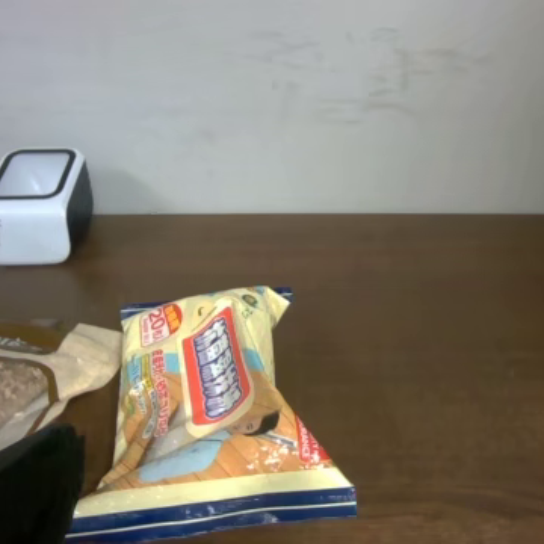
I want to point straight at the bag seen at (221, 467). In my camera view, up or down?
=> down
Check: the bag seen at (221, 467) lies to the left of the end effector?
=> Yep.
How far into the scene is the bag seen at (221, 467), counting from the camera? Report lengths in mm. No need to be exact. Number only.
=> 233
